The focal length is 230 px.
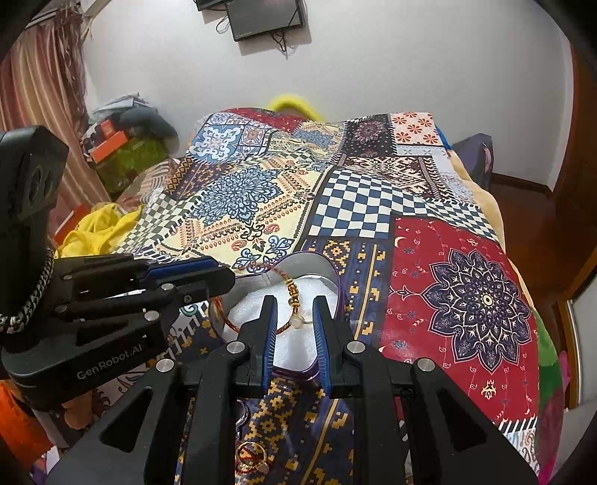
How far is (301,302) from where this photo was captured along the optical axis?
0.539 feet

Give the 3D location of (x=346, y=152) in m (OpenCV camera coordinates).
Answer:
(0.133, -0.228, 0.516)

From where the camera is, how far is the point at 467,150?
893 millimetres

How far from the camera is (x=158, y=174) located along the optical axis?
3.032ft

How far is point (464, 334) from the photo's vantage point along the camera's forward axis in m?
0.124

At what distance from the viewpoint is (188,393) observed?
61 mm

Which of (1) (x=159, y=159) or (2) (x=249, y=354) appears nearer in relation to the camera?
(2) (x=249, y=354)

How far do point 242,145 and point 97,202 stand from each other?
5.254 feet

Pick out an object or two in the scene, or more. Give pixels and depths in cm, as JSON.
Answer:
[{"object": "padding", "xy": [295, 349], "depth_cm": 13.3}, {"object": "yellow cloth", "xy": [97, 228], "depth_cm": 50.2}]

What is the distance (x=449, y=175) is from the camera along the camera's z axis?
365mm

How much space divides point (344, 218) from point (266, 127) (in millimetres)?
432

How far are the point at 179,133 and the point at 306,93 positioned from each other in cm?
98.3

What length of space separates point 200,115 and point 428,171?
1480mm

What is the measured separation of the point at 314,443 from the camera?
10.0cm

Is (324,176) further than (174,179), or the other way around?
(174,179)

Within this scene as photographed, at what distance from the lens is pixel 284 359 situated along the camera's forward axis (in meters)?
0.128

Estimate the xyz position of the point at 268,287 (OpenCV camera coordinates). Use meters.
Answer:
(-0.019, 0.033, 0.185)

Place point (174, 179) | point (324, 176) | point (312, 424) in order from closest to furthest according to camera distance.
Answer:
point (312, 424)
point (324, 176)
point (174, 179)
